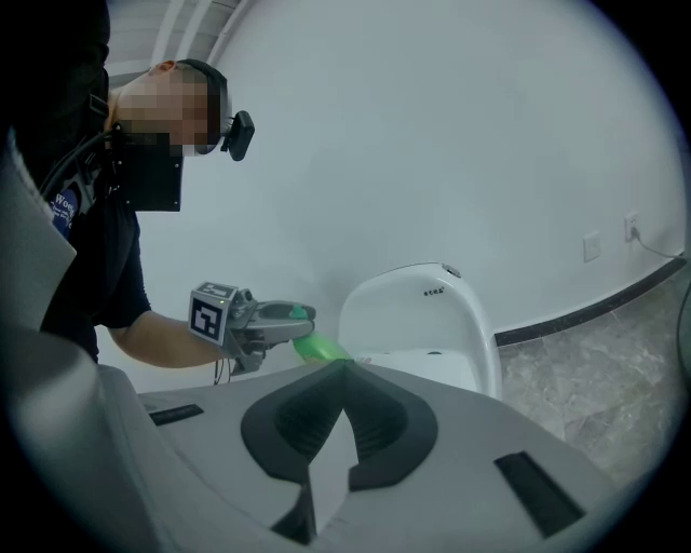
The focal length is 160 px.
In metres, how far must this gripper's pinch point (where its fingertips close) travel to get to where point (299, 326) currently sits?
0.16

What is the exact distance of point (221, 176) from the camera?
0.81 metres

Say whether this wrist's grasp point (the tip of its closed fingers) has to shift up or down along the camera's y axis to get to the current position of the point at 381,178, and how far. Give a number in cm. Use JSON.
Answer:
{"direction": "up", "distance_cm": 43.6}

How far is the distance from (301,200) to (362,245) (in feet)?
1.26

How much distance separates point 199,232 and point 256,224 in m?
0.33

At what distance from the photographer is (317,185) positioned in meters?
0.71

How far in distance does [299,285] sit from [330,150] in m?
0.71

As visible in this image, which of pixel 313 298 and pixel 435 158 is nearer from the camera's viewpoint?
pixel 435 158

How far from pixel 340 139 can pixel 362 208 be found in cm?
31.8

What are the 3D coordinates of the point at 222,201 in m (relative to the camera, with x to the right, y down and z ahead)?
(-0.760, -0.446, 0.818)

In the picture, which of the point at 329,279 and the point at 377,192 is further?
the point at 329,279

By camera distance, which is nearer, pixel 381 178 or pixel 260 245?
pixel 381 178

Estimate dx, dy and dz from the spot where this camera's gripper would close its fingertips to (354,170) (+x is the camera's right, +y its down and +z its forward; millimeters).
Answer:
(42, -485, 507)

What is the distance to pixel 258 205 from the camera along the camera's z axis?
83.9cm

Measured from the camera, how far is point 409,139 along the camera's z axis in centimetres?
49.9

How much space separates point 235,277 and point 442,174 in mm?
1107

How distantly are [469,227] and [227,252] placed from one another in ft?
3.93

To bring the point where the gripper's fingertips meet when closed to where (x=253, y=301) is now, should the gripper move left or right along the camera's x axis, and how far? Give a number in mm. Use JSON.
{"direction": "left", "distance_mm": 165}

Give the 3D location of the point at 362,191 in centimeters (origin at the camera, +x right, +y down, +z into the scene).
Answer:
(6.7, -34.3, 63.8)

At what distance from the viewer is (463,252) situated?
63.1 cm

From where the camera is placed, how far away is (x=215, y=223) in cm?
76.7

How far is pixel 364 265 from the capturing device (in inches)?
30.70

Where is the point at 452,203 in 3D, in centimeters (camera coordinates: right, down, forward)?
(42.6, -28.1, 55.6)

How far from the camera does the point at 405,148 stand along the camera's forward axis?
520mm

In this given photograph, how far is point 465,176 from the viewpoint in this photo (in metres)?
0.49
